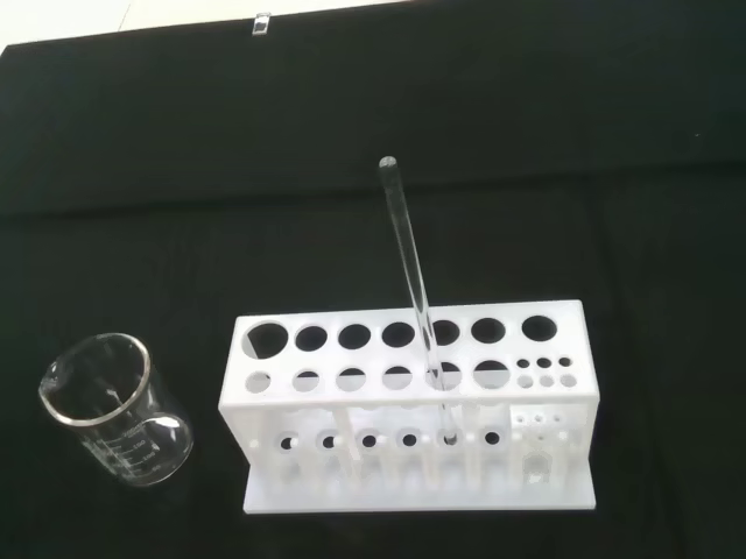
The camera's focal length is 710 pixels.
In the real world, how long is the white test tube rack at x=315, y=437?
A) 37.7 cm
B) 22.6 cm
B
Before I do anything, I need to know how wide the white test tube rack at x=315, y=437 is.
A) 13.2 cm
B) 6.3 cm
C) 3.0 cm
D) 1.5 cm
A
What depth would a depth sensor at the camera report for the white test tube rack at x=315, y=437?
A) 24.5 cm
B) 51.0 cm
B
